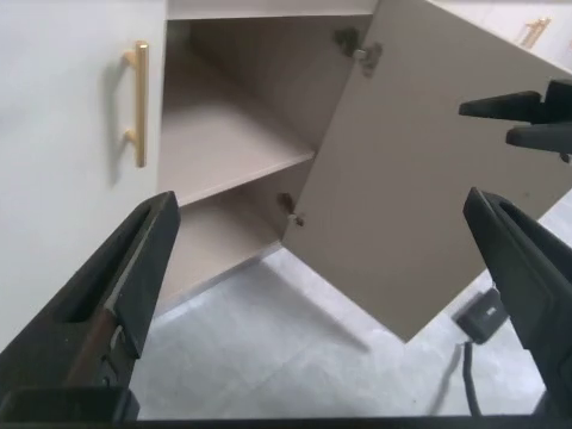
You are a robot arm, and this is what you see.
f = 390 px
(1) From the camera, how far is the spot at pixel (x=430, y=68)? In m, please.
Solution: 0.596 metres.
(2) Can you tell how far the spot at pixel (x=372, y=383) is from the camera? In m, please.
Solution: 0.937 metres.
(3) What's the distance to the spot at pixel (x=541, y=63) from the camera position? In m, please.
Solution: 0.507 metres.
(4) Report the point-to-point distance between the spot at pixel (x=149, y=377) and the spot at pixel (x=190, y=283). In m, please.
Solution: 0.208 metres.
